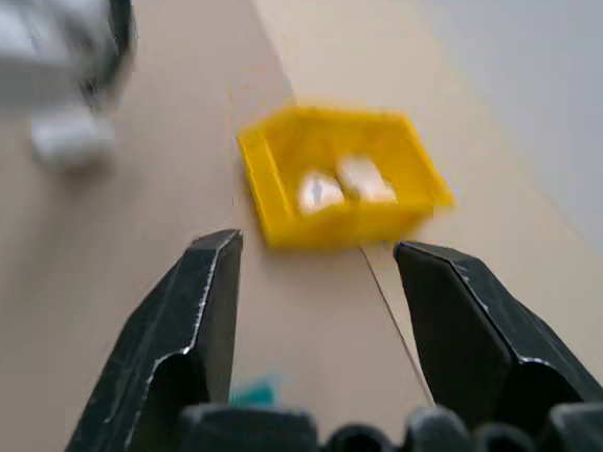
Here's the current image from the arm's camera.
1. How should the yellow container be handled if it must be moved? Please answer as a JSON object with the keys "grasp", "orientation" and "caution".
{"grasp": "hold one side wall gently but firmly", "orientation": "keep level with the open side up", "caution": "move slowly so that the contents do not spill"}
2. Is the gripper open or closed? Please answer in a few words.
It is open.
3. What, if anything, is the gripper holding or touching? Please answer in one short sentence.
The gripper does not appear to be holding or touching anything.
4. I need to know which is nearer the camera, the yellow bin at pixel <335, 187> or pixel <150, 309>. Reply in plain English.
Pixel <150, 309>, by the look of it.
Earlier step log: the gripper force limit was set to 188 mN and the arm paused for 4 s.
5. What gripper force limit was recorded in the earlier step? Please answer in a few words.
188 mN
